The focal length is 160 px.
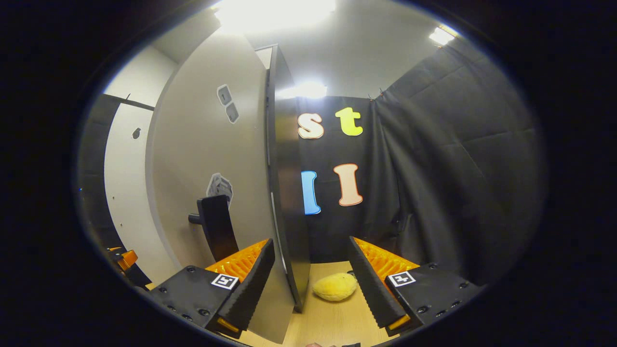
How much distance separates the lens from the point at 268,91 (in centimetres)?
30.6

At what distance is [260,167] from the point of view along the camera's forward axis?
27.4 cm

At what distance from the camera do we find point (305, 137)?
0.988m

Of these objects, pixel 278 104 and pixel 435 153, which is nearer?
pixel 278 104

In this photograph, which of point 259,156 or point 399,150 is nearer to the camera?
point 259,156

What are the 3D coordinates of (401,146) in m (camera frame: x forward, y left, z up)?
(0.842, -0.595, 0.220)

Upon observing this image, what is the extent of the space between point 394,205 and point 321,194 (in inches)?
19.53

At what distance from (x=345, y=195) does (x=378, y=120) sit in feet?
2.401

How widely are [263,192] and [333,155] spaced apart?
2.644 feet

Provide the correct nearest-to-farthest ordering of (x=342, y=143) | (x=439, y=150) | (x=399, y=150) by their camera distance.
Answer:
(x=439, y=150) → (x=399, y=150) → (x=342, y=143)

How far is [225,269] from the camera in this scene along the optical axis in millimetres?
78

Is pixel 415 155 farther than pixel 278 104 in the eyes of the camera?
Yes

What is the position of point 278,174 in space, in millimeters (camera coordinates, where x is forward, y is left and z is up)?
(309, 62, 5)

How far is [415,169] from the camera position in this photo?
28.69 inches

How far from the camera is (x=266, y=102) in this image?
12.07 inches

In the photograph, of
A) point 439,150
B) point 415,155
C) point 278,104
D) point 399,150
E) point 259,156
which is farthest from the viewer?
point 399,150

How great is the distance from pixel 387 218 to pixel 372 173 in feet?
1.232

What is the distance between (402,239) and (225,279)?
1.053 m

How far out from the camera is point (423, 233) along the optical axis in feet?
1.986

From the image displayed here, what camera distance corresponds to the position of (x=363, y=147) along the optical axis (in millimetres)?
1054

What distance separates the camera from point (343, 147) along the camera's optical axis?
1040 millimetres

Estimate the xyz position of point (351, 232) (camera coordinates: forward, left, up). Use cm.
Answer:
(96.7, -29.2, -43.4)

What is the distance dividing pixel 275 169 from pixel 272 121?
11.7 centimetres
